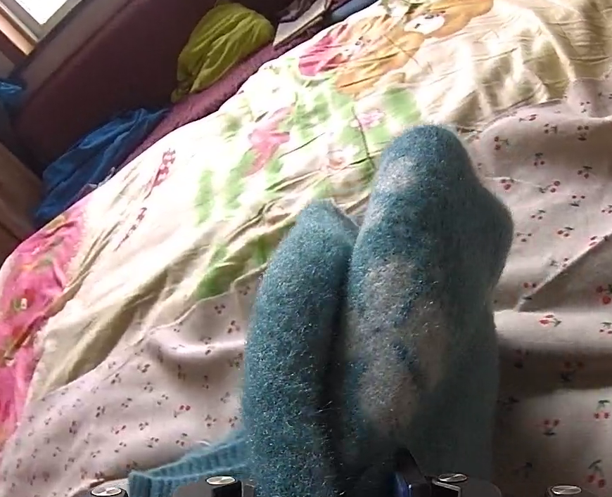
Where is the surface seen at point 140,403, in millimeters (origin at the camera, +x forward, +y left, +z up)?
(496, 170, -152)

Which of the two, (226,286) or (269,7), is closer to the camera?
(226,286)

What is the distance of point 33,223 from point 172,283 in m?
1.714

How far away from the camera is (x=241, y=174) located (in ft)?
2.440

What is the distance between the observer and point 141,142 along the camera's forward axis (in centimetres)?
175.2

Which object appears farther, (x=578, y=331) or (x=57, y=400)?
(x=57, y=400)

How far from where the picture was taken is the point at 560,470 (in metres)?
0.248

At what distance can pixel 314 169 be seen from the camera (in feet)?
1.947

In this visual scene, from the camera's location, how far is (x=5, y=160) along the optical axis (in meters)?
1.961

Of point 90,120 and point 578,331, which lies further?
point 90,120

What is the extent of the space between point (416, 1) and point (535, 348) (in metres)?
0.721

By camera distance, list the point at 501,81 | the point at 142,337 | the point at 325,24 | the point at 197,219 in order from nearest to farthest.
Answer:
the point at 501,81 → the point at 142,337 → the point at 197,219 → the point at 325,24

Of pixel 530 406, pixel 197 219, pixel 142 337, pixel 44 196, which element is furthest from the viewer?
pixel 44 196

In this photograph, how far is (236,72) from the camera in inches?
64.40

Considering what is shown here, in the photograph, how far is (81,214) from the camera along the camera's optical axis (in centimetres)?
111.9

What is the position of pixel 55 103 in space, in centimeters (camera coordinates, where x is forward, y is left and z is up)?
(192.5, 101.9, 62.2)

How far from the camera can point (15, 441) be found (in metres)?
0.573

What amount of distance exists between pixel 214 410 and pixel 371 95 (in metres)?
0.431

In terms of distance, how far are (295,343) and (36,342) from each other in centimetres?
82.9

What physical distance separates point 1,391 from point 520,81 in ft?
3.087

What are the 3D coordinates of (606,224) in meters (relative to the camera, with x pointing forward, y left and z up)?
(0.335, -0.215, 0.024)

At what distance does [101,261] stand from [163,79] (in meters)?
1.253

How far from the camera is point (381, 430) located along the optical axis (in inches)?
4.05
